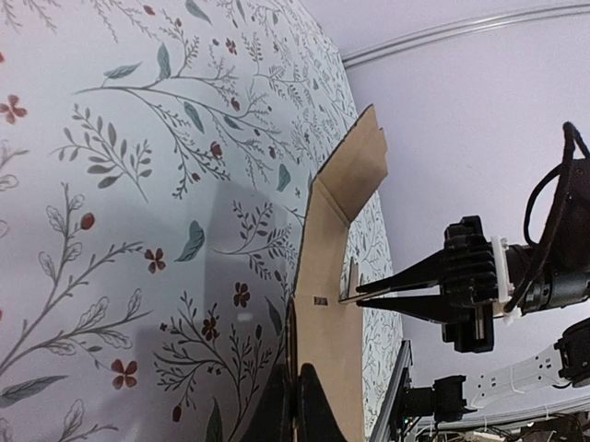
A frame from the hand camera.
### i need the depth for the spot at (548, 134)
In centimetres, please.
54.9

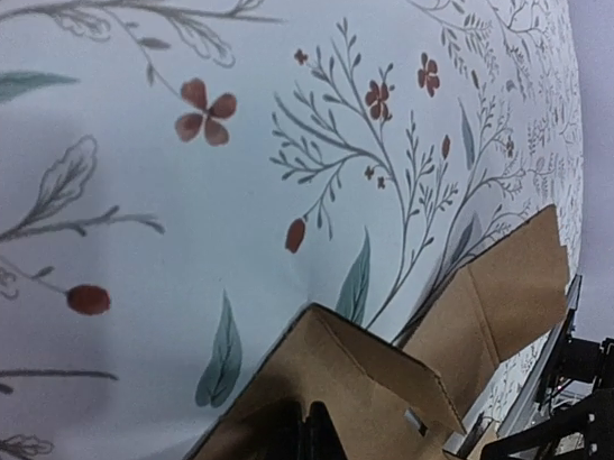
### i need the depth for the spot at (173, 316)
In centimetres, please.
7.2

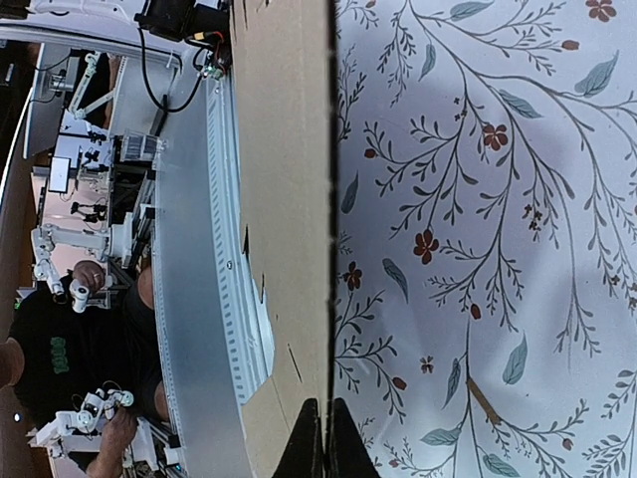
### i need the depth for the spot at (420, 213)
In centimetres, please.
19.5

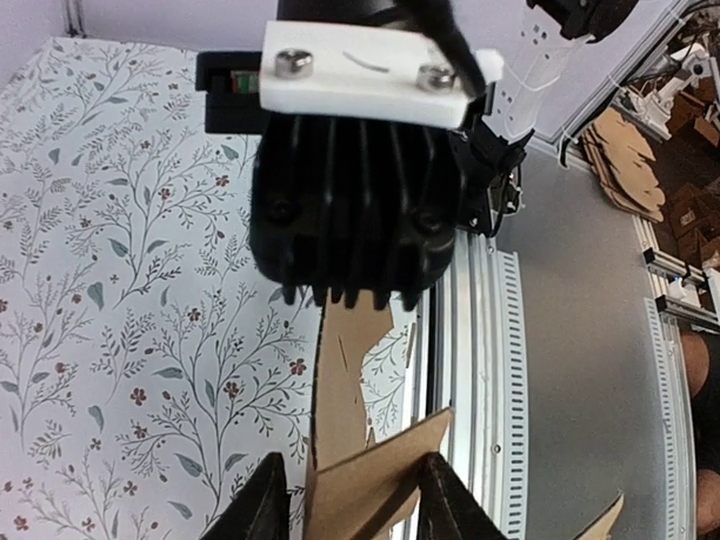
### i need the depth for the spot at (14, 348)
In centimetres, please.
31.2

